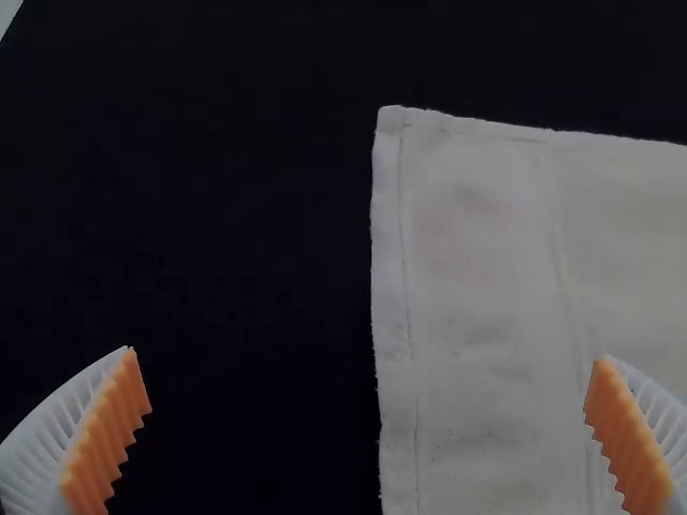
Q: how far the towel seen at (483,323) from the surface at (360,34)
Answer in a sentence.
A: I'd say 0.18 metres.
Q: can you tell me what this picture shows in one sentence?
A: a piece of white cloth with stitched edges lies on a black surface, with two orange and white ribbed gripper fingers at the lower corners.
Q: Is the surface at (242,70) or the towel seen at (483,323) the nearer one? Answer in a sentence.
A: The towel seen at (483,323) is the nearer one.
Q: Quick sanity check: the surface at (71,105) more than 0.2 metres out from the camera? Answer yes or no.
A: Yes
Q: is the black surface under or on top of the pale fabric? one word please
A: under
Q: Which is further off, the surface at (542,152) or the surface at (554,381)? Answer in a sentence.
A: The surface at (542,152) is the more distant one.
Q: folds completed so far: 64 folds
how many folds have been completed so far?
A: 64 folds have been completed so far.
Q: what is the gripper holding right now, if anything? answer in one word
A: nothing
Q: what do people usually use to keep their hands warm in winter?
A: gloves or mittens
